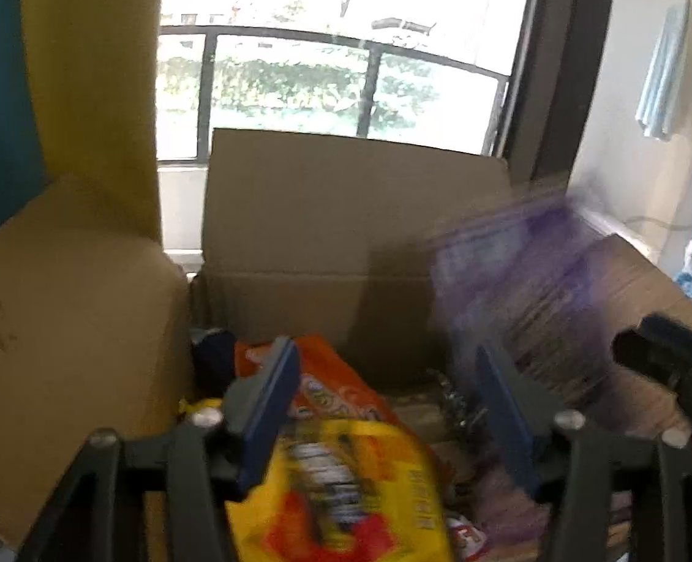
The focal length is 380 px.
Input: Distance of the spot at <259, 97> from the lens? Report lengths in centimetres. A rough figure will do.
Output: 148 centimetres.
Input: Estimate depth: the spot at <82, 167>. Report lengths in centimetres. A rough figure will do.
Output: Approximately 18 centimetres.
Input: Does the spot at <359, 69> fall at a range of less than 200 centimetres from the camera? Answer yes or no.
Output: Yes
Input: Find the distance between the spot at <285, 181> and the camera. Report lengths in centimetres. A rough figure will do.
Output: That's 28 centimetres.
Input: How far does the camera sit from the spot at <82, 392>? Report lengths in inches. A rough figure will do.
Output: Close to 5 inches.
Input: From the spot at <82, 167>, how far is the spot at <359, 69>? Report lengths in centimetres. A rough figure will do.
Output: roughly 162 centimetres
